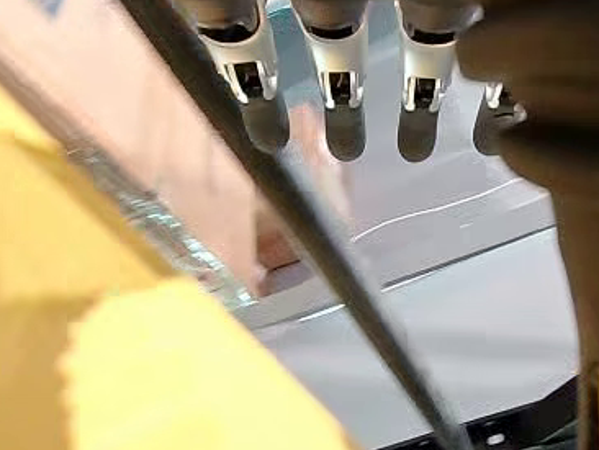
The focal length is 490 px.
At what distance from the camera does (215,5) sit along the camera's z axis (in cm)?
11.4

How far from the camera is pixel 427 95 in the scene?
15.5 centimetres

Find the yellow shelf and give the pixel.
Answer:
(23, 364)

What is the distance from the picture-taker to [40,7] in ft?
1.544

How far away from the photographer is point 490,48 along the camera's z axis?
0.058m

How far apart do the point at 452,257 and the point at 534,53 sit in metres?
0.905

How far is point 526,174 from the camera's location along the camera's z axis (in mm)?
58

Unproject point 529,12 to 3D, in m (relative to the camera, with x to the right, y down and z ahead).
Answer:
(0.025, -0.023, 0.050)

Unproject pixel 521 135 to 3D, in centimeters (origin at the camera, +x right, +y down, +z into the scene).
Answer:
(2.8, -1.2, 5.8)

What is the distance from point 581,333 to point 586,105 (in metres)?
0.030

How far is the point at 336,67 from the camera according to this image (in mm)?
158

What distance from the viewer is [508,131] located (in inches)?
2.42

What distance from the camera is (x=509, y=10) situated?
5.4cm
